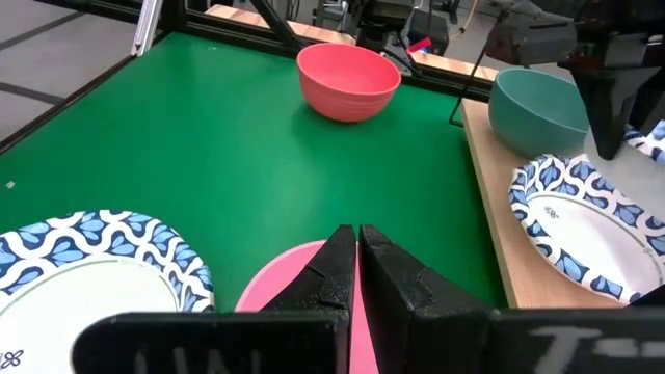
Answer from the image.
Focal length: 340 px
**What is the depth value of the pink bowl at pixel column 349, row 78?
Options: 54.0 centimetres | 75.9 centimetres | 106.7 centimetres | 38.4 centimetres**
54.0 centimetres

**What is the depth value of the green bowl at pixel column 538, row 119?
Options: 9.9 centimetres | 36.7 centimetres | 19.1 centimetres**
36.7 centimetres

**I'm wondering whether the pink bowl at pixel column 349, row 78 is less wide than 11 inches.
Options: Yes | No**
Yes

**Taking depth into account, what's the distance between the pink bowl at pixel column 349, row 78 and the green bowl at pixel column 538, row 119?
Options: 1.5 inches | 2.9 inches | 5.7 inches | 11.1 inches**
11.1 inches

